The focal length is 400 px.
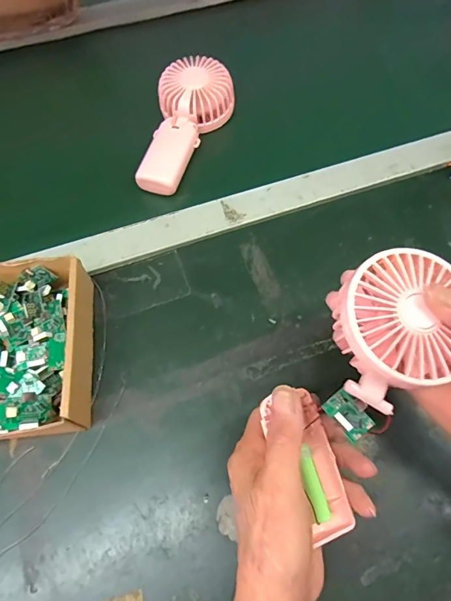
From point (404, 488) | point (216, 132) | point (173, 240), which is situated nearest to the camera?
point (404, 488)

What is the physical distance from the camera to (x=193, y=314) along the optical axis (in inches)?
14.64

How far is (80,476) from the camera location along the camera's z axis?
0.311 m

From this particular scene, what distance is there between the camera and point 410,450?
1.080 feet

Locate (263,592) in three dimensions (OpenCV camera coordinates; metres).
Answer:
(0.021, 0.159, 0.218)

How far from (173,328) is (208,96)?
273mm

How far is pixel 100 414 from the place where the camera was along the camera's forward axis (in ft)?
1.085

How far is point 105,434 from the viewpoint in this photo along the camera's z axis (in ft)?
1.066

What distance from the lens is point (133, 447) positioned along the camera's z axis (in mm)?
320

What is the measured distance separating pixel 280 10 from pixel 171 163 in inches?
15.85

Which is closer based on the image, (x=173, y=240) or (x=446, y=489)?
(x=446, y=489)

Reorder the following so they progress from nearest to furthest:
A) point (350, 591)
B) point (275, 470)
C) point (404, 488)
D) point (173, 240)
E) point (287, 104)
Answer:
point (275, 470) → point (350, 591) → point (404, 488) → point (173, 240) → point (287, 104)

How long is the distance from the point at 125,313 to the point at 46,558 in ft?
0.644

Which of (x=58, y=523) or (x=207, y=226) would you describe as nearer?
(x=58, y=523)

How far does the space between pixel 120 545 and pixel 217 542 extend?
71 mm

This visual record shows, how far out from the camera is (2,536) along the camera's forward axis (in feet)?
0.965

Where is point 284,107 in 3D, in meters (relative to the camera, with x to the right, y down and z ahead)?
(0.108, -0.353, 0.732)

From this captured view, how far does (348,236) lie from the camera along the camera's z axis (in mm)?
407

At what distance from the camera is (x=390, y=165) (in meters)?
0.439

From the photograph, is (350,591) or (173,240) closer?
(350,591)

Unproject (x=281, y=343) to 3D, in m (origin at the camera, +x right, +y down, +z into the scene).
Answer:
(0.050, 0.039, 0.360)

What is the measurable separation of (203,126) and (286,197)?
13.5cm

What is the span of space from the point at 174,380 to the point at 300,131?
0.588 m
